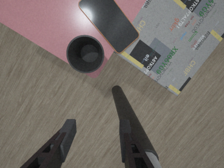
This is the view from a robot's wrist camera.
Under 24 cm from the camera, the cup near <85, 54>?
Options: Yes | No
No
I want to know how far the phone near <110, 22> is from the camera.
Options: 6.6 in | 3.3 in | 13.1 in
13.1 in
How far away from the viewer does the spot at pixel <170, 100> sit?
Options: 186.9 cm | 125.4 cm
125.4 cm
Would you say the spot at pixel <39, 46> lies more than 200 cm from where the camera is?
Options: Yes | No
No
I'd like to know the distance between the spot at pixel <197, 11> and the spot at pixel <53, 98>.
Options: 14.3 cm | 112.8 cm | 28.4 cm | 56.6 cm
112.8 cm
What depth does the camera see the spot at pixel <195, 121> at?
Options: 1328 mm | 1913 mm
1328 mm
